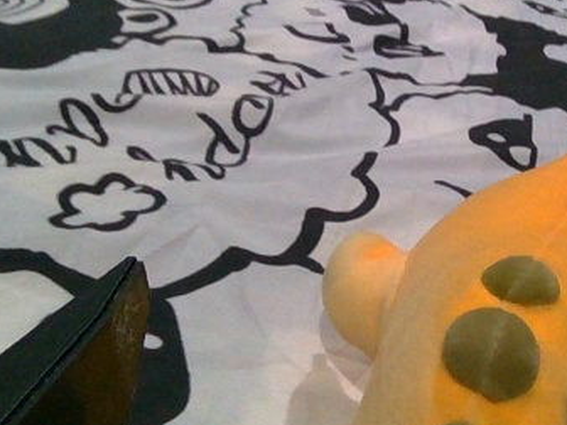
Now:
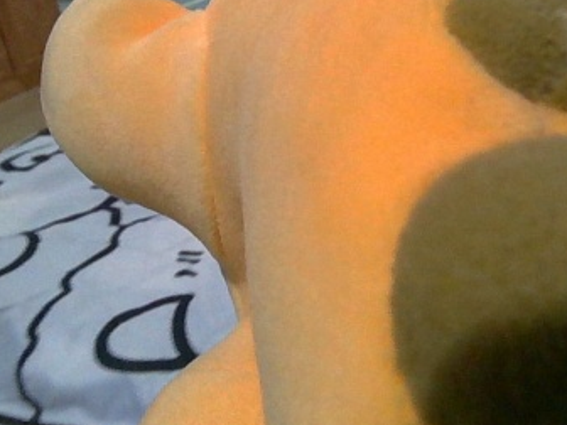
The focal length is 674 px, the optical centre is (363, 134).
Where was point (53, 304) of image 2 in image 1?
out of view
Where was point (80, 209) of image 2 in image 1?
out of view
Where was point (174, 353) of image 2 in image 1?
out of view
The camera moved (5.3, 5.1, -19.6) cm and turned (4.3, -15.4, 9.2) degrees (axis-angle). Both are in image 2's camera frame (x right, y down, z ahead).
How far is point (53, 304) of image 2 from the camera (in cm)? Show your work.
In image 1: out of view, so can't triangulate
Depth by eye: about 46.3 cm
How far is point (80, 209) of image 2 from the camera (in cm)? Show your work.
In image 1: out of view, so can't triangulate
Depth by eye: about 58.2 cm
